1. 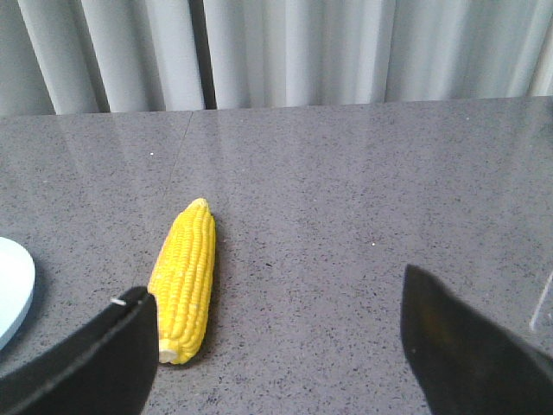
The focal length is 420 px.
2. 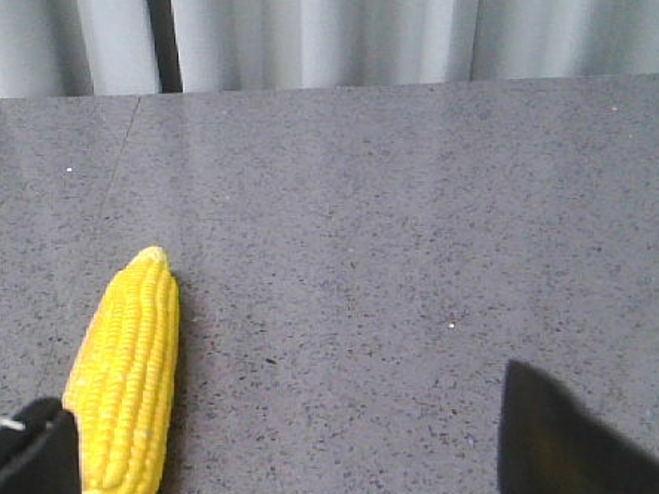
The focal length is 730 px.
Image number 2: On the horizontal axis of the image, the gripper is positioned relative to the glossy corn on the right.
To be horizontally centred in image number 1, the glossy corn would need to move right.
